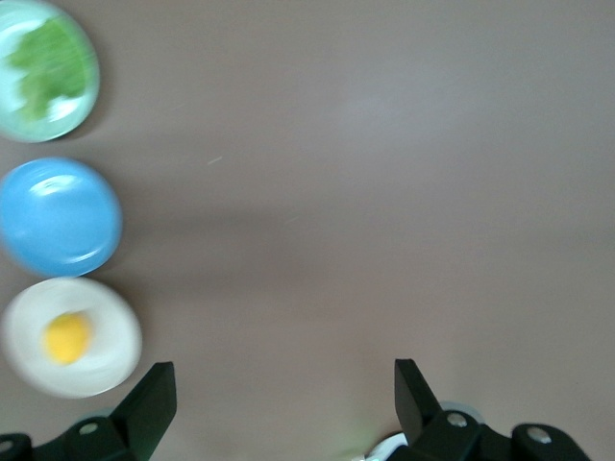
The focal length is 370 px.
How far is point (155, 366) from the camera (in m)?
0.142
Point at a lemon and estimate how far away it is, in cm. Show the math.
Pixel: (65, 337)
Edges: (67, 313), (67, 364)
Apparent size = 364 − 313 = 51 px
Actual size ≈ 8.6 cm
Depth = focal length × actual size / apparent size = 370 × 8.6 / 51 = 62.4 cm
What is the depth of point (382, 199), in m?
0.621
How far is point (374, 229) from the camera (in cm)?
63.2
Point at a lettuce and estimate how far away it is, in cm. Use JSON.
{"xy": [45, 60], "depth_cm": 57.0}
